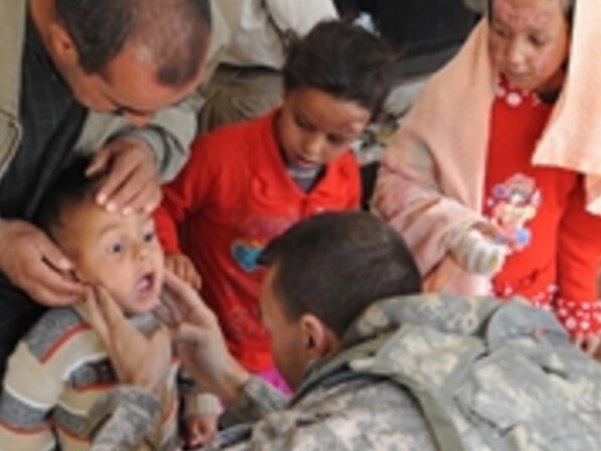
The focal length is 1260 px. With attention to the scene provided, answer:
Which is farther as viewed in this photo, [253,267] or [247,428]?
[253,267]

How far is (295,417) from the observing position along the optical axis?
149 centimetres

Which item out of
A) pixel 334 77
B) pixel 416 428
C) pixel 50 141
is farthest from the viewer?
pixel 334 77

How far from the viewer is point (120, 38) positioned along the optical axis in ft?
5.33

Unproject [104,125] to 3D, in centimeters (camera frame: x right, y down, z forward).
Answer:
(-31, -16, 199)

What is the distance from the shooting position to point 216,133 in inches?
99.2

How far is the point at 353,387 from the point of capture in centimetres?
150

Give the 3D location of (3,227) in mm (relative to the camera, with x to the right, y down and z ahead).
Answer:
(-436, 2, 1867)

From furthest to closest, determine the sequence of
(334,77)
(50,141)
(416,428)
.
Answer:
(334,77) > (50,141) > (416,428)

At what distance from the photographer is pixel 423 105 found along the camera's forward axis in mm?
2550

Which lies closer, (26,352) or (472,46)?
(26,352)

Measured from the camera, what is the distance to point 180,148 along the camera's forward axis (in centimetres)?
212

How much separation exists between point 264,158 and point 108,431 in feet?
2.81

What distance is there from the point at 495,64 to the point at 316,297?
0.92m

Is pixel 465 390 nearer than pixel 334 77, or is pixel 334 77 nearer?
pixel 465 390

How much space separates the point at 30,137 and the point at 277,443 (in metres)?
0.67

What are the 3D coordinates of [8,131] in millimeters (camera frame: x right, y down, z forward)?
(-415, -134, 1807)

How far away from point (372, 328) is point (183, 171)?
101 cm

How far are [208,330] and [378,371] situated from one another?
2.20 feet

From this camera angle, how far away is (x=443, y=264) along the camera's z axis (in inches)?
92.4

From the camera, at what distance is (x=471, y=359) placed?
58.2 inches

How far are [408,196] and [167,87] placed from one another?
34.7 inches

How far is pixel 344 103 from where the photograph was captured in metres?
2.39
